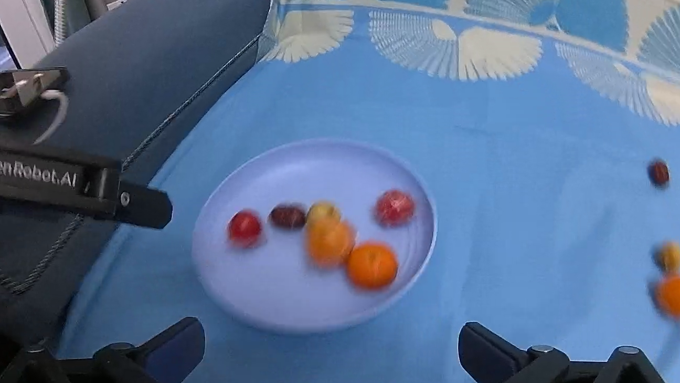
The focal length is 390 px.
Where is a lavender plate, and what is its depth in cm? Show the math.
Location: (269, 287)
Opposite edges: (193, 236), (435, 236)
Apparent span = 435 - 193 = 242 px
Actual span ≈ 19.7 cm
Distance = focal length * actual span / apparent span = 390 * 19.7 / 242 = 31.7 cm
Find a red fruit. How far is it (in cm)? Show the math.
Location: (394, 207)
Opposite edges: (375, 208), (414, 208)
Apparent span = 414 - 375 = 39 px
Actual span ≈ 3.2 cm
Distance = focal length * actual span / apparent span = 390 * 3.2 / 39 = 32.0 cm
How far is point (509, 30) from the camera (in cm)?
50.9
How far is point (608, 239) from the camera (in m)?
0.290
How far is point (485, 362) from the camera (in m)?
0.109
